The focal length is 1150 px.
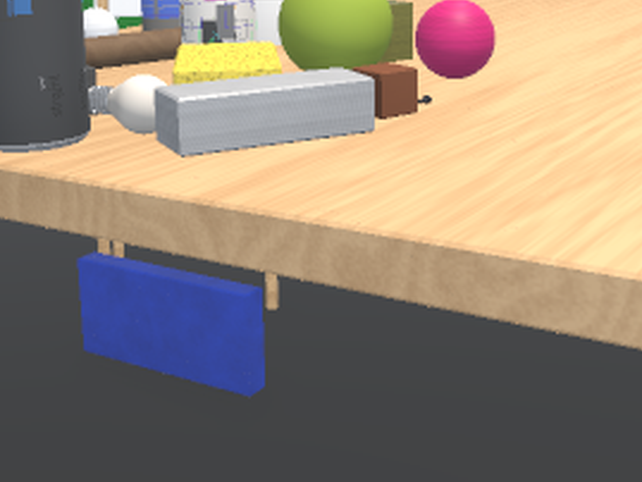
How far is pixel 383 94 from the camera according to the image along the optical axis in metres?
0.686

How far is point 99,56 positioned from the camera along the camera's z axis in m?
0.866

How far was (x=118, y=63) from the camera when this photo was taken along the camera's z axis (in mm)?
880

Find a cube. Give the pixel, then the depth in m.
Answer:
(392, 89), 0.690 m

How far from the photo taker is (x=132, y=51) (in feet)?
2.889

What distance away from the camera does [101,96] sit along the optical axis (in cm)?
67.0

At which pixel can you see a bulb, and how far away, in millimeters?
(127,103), 648 millimeters

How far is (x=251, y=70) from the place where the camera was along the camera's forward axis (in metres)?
0.704
